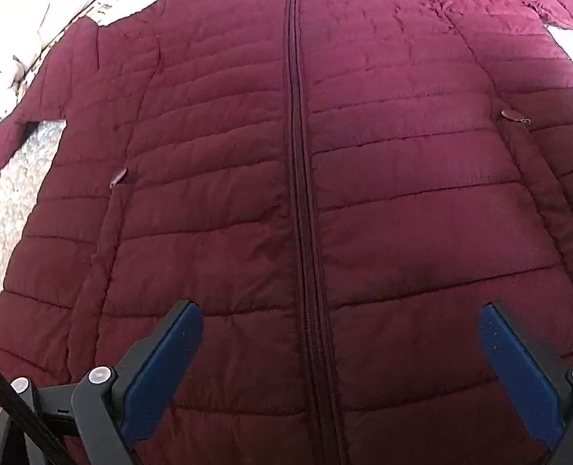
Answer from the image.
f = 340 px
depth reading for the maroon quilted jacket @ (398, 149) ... 18.1 centimetres
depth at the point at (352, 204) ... 17.4 centimetres
